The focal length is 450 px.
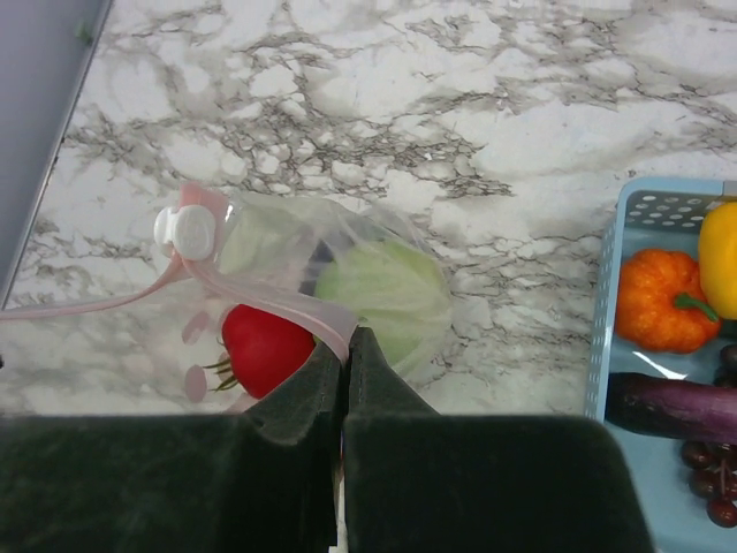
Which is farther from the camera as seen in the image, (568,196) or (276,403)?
(568,196)

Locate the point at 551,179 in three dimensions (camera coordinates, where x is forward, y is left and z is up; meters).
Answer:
(0.419, -0.167, 0.094)

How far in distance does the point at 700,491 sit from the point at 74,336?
0.626 metres

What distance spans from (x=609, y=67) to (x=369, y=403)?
46.3 cm

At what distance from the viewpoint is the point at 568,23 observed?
0.437m

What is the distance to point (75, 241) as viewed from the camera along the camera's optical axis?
21.14 inches

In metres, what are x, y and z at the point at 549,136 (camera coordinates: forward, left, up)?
(0.425, -0.168, 0.136)

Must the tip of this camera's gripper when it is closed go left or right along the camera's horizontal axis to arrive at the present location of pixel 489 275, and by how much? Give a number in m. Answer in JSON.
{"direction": "right", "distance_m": 0.115}

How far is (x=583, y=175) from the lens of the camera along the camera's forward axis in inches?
16.22

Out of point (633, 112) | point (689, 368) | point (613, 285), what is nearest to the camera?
point (613, 285)

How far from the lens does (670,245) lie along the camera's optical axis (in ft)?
1.252

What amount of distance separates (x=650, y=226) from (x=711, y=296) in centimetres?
9.1

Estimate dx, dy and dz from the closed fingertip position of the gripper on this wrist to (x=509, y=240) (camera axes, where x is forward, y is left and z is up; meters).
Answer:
(0.270, -0.133, 0.056)

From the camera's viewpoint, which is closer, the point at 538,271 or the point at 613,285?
the point at 613,285

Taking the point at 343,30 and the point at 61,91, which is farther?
the point at 61,91

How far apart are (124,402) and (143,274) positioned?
0.141 metres

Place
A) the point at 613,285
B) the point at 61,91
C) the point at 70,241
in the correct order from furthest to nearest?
the point at 61,91
the point at 70,241
the point at 613,285

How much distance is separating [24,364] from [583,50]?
0.700 meters

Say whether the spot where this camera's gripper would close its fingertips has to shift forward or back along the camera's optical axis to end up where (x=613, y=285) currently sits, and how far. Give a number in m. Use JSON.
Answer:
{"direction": "forward", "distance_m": 0.167}

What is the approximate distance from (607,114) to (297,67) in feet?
1.066

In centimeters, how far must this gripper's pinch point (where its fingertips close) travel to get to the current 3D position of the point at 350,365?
4.0

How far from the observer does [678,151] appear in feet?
1.300

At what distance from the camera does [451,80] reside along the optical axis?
0.456 m

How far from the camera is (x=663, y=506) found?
0.356m

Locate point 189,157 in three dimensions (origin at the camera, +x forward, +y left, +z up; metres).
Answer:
(0.517, 0.210, 0.141)

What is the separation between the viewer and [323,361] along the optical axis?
11.1 centimetres

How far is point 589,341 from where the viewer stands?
39.0 cm
